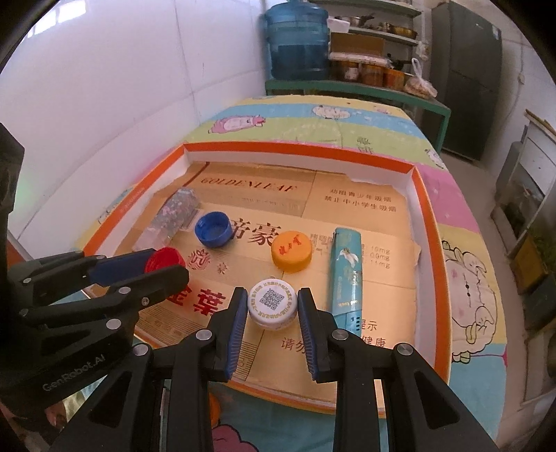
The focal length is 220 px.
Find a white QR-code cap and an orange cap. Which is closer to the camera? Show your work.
White QR-code cap: pixel (273, 300), depth: about 11.9 cm
Orange cap: pixel (292, 250), depth: about 15.0 cm
Depths: 11.9 < 15.0
Answer: white QR-code cap
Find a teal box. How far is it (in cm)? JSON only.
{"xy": [346, 256], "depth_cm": 14.2}
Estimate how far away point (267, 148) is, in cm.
23.7
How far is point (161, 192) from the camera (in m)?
0.234
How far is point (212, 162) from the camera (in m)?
0.274
